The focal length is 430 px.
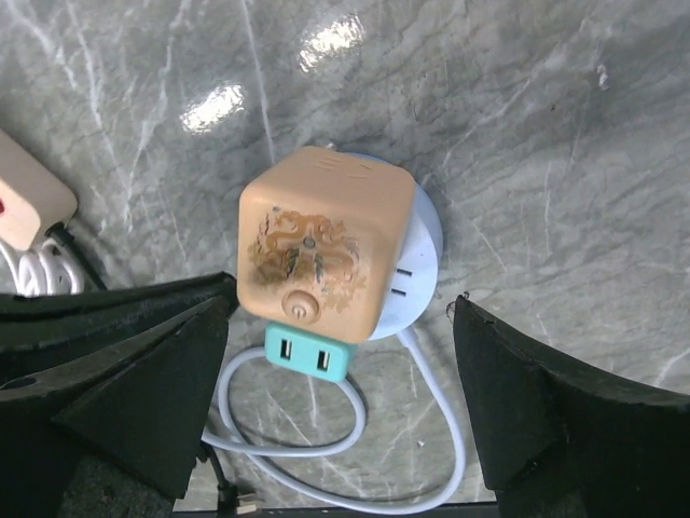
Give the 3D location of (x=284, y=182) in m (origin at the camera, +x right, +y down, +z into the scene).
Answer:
(-0.024, -0.026, 0.147)

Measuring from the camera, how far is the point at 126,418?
0.087 m

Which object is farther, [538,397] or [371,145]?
[371,145]

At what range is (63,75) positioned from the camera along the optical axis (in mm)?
236

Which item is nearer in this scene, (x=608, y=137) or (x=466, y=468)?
(x=608, y=137)

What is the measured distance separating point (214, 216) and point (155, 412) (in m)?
0.175

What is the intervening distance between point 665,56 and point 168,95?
0.232m

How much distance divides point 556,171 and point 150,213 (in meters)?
0.237

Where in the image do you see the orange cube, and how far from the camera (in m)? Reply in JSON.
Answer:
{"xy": [325, 243], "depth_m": 0.145}

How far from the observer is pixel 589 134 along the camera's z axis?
0.187 m

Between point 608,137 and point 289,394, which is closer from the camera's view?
point 608,137

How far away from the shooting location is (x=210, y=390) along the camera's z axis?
13.5 cm

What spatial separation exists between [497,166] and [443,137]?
0.030 m

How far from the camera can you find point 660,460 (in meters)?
0.051

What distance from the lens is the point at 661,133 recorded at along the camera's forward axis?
180mm

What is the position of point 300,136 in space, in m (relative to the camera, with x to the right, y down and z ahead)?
(-0.028, -0.063, 0.220)

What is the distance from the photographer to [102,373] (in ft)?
0.274

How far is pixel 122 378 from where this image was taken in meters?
0.085
